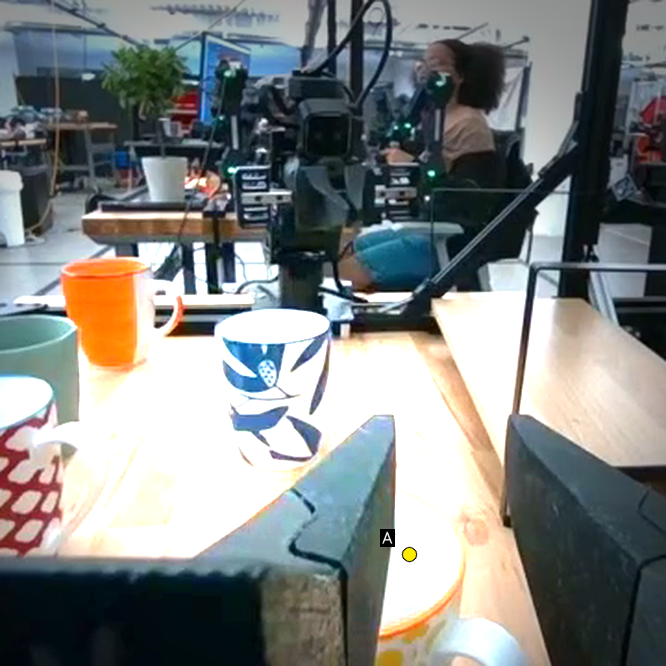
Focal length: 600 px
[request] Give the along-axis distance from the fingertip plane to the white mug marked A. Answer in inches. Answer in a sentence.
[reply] Depth-wise, along the approach, the white mug marked A lies in front of the fingers by 3.3 inches.
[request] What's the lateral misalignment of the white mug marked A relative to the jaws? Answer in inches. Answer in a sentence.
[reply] Laterally, the white mug marked A lies away from the gripper tips by 0.3 inches left.
